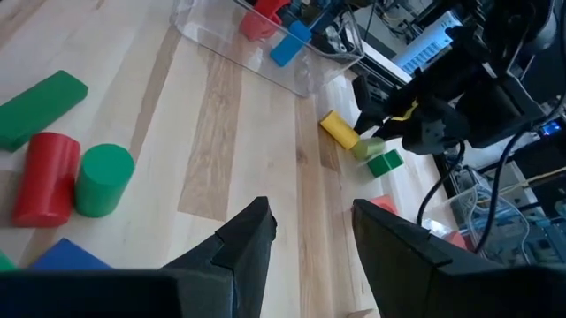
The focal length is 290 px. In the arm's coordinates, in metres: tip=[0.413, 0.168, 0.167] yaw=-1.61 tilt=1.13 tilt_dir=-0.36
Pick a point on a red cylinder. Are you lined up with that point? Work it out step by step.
Red cylinder: pixel (44, 201)
Where the gripper would land if it went straight down: (179, 298)
Gap right in the picture ≈ -0.103 m
Gap up in the picture ≈ 0.036 m
Picture right, in the arm's axes = (cos(yaw), sin(yaw)) = (cos(-1.61), sin(-1.61)) = (-0.039, -0.999)
Picture up, in the arm's axes = (-sin(yaw), cos(yaw)) = (0.999, -0.039)
Move = gap right × picture right + gap up × picture up = -0.103 × (-0.039, -0.999) + 0.036 × (0.999, -0.039) = (0.040, 0.101) m
Target = tip + move = (0.413, 0.168) + (0.040, 0.101) = (0.453, 0.269) m
Distance to move = √(0.040² + 0.101²) = 0.109 m
Lined up (within 0.02 m)? 0.109 ≥ 0.02, so no
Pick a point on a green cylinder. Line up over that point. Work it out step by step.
Green cylinder: pixel (107, 163)
Where the gripper would land if it went straight down: (179, 298)
Gap right in the picture ≈ -0.079 m
Gap up in the picture ≈ 0.056 m
Picture right, in the arm's axes = (cos(yaw), sin(yaw)) = (cos(-1.61), sin(-1.61)) = (-0.039, -0.999)
Picture up, in the arm's axes = (-sin(yaw), cos(yaw)) = (0.999, -0.039)
Move = gap right × picture right + gap up × picture up = -0.079 × (-0.039, -0.999) + 0.056 × (0.999, -0.039) = (0.059, 0.077) m
Target = tip + move = (0.413, 0.168) + (0.059, 0.077) = (0.472, 0.245) m
Distance to move = √(0.059² + 0.077²) = 0.097 m
Already lined up (within 0.02 m)? 0.097 ≥ 0.02, so no
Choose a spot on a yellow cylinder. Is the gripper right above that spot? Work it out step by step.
Yellow cylinder: pixel (332, 123)
Where the gripper would land if it went straight down: (179, 298)
Gap right in the picture ≈ 0.161 m
Gap up in the picture ≈ 0.262 m
Picture right, in the arm's axes = (cos(yaw), sin(yaw)) = (cos(-1.61), sin(-1.61)) = (-0.039, -0.999)
Picture up, in the arm's axes = (-sin(yaw), cos(yaw)) = (0.999, -0.039)
Move = gap right × picture right + gap up × picture up = 0.161 × (-0.039, -0.999) + 0.262 × (0.999, -0.039) = (0.255, -0.171) m
Target = tip + move = (0.413, 0.168) + (0.255, -0.171) = (0.668, -0.003) m
Distance to move = √(0.255² + (-0.171)²) = 0.307 m
Lined up (within 0.02 m)? 0.307 ≥ 0.02, so no
